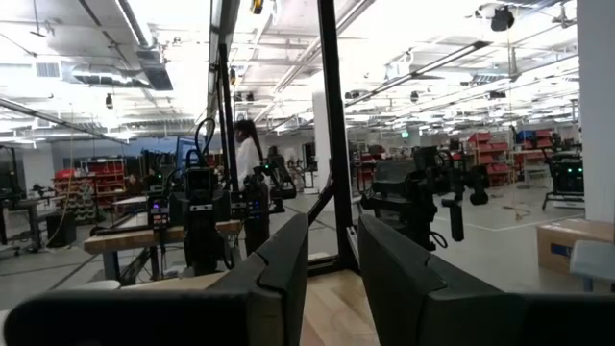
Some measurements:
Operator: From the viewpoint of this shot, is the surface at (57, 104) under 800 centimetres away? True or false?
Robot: True.
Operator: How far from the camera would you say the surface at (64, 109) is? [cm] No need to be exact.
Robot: 496 centimetres.
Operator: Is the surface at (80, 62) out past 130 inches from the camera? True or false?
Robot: True.
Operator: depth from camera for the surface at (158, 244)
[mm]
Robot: 1709 millimetres.
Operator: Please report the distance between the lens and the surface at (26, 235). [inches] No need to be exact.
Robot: 208 inches.
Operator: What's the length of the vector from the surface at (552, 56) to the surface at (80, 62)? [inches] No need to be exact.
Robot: 259 inches.
